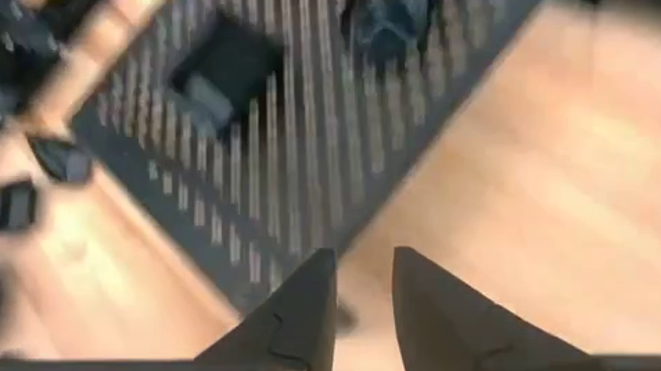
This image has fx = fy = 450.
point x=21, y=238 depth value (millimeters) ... 485
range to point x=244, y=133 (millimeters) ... 255
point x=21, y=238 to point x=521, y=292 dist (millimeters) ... 504
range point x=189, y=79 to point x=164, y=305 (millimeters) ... 227
